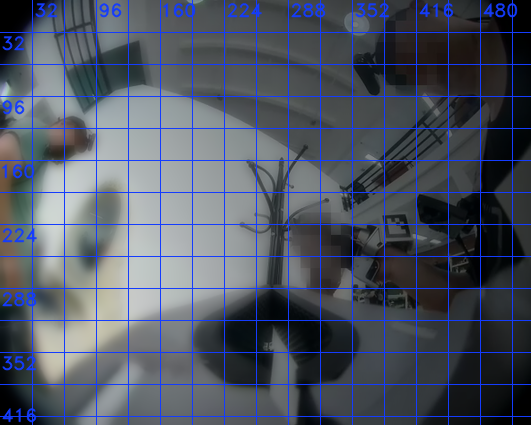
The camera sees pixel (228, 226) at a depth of seven hundred twenty-eight millimetres.
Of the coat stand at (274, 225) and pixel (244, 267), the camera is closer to the coat stand at (274, 225).
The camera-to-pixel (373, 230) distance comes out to two hundred thirty-three millimetres.
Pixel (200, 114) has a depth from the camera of one thousand one hundred sixty-eight millimetres.
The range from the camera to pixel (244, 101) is three thousand six hundred sixty-seven millimetres.
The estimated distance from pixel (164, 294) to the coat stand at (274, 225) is six hundred five millimetres.
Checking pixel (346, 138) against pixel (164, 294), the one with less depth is pixel (164, 294).
